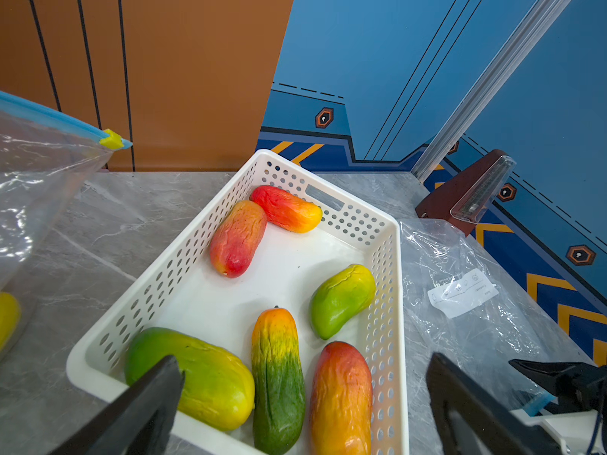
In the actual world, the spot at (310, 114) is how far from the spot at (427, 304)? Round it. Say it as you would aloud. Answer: forty centimetres
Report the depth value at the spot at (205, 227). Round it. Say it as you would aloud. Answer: thirty centimetres
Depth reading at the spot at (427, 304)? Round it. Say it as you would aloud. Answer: forty-four centimetres
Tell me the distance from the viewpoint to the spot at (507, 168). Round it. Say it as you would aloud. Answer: fifty centimetres
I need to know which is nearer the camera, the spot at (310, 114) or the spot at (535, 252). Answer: the spot at (310, 114)
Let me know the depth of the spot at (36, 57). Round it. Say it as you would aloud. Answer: twenty-eight centimetres
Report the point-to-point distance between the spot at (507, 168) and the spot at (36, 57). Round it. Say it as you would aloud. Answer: seventy-three centimetres
